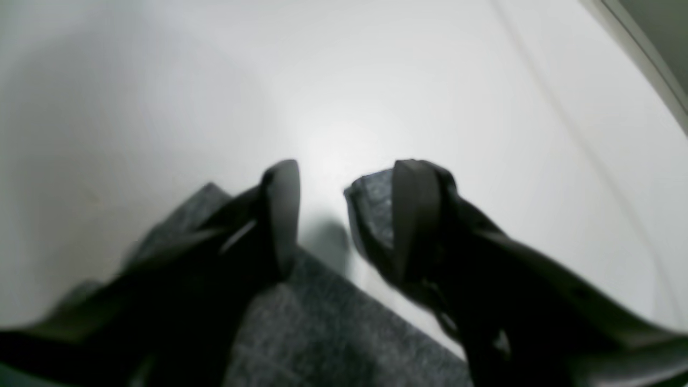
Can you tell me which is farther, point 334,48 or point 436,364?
point 334,48

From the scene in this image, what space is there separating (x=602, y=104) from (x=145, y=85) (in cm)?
38.1

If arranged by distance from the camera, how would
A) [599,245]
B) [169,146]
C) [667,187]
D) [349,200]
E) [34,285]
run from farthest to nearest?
[667,187], [599,245], [349,200], [169,146], [34,285]

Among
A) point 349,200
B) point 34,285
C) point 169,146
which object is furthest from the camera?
point 349,200

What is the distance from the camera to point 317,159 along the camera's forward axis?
0.487 ft

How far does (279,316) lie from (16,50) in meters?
0.148

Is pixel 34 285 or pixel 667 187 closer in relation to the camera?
pixel 34 285

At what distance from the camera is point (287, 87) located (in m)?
0.153

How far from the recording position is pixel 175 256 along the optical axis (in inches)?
2.49

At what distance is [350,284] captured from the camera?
5.39 inches

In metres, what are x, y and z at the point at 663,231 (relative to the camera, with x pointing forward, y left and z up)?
(0.278, -0.304, -0.034)

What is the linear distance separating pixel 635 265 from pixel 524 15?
0.796ft

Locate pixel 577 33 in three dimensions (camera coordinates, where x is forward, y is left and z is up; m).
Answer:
(0.307, -0.243, 0.174)

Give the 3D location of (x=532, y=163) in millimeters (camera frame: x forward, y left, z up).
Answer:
(219, -137, 25)

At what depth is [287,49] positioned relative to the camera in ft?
0.524

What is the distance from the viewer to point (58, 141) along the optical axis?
0.109 meters

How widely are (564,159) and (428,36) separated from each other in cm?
14.8

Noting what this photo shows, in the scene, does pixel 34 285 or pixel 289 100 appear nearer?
pixel 34 285

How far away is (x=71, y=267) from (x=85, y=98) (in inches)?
2.65

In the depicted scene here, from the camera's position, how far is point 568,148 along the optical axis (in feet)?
0.798

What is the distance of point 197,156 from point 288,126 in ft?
0.146

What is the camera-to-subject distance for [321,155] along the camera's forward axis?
150mm

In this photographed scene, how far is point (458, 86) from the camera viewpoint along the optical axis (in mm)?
207
